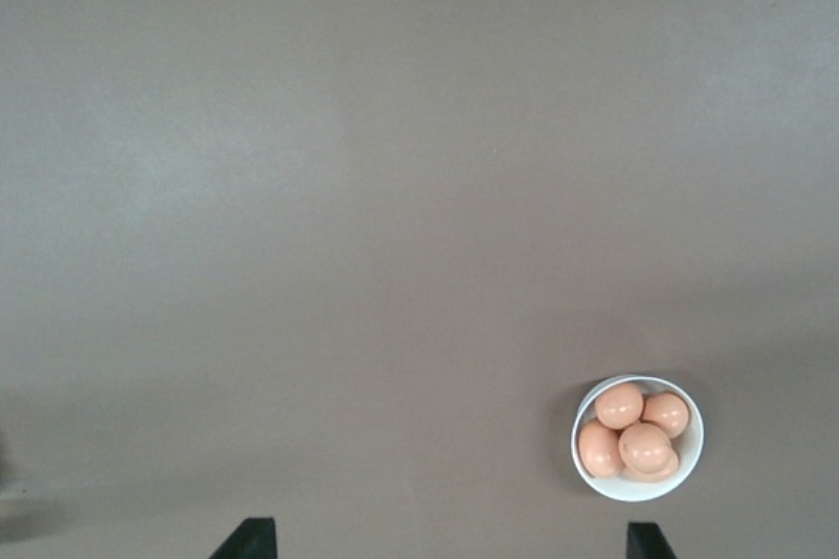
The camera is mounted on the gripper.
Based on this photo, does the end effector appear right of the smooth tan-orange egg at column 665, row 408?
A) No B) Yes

A

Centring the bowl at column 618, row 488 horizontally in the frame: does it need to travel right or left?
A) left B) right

A

